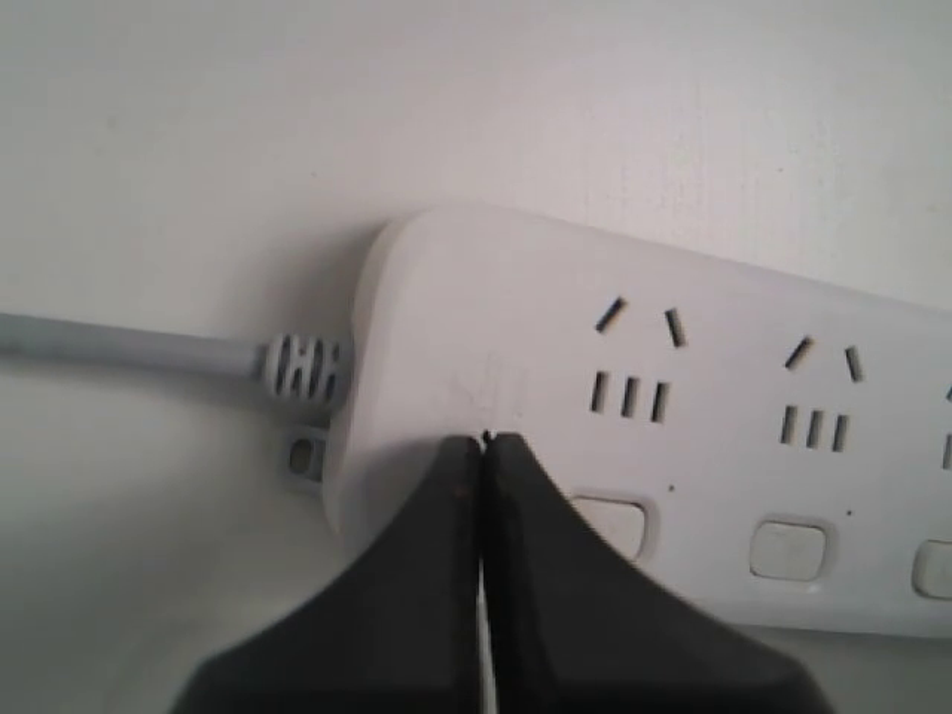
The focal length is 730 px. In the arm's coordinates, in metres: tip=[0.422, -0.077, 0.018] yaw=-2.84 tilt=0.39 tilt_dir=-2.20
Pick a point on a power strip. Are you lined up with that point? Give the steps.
Power strip: pixel (741, 420)
Spot straight below the gripper: (426, 452)
Offset right in the picture ≈ 0.055 m
Offset up in the picture ≈ 0.011 m
Picture right, in the arm's axes = (cos(yaw), sin(yaw)) = (cos(-2.84), sin(-2.84)) = (-0.955, -0.297)
Picture up, in the arm's axes = (-sin(yaw), cos(yaw)) = (0.297, -0.955)
Move = offset right · picture right + offset up · picture up = 0.055 · (-0.955, -0.297) + 0.011 · (0.297, -0.955) = (-0.049, -0.027) m
Goal = tip + move = (0.422, -0.077) + (-0.049, -0.027) = (0.373, -0.104) m
Length of the move = √((-0.049)² + (-0.027)²) = 0.056 m
Lined up (within 0.02 m)? 0.056 ≥ 0.02, so no
